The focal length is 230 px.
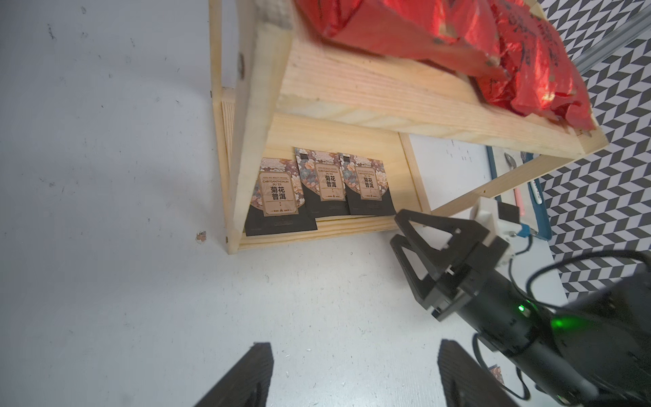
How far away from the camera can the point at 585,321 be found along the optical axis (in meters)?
0.164

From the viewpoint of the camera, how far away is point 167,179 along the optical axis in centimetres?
23.6

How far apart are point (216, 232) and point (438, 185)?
0.394m

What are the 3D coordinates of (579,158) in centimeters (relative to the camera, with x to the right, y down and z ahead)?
(22.5, -5.5, 21.9)

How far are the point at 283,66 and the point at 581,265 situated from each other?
2.807 feet

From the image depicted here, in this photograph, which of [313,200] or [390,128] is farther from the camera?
[313,200]

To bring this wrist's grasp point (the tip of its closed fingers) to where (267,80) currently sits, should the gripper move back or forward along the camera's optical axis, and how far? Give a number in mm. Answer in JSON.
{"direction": "back", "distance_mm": 30}

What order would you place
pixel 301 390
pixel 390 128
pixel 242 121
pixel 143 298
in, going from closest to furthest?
pixel 242 121, pixel 390 128, pixel 143 298, pixel 301 390

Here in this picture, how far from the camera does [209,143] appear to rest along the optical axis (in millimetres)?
266

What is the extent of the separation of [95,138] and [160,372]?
21.2cm

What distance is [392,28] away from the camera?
80 mm

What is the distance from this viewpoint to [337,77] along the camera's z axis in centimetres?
8.4

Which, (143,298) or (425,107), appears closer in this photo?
(425,107)

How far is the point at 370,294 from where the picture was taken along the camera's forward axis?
311 mm

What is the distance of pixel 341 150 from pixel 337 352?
0.254 metres

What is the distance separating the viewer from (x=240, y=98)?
0.079 metres

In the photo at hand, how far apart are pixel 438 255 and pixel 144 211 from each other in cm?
28.3

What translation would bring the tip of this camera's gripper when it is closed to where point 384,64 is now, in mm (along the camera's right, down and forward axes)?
(18, -115, 6)

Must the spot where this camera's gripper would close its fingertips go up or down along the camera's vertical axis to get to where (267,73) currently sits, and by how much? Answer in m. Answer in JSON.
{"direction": "up", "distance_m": 0.088}

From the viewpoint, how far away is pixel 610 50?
57.2 cm

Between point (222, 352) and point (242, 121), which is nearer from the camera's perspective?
point (242, 121)

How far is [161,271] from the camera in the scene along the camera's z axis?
0.212 meters

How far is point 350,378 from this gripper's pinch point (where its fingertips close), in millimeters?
211

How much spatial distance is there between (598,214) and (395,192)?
0.615m

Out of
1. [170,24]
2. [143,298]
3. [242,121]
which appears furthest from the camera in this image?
[170,24]

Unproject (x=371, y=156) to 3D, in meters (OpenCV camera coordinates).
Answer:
(0.045, -0.093, 0.367)

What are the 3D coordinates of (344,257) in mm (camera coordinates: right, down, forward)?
(0, 51, 309)
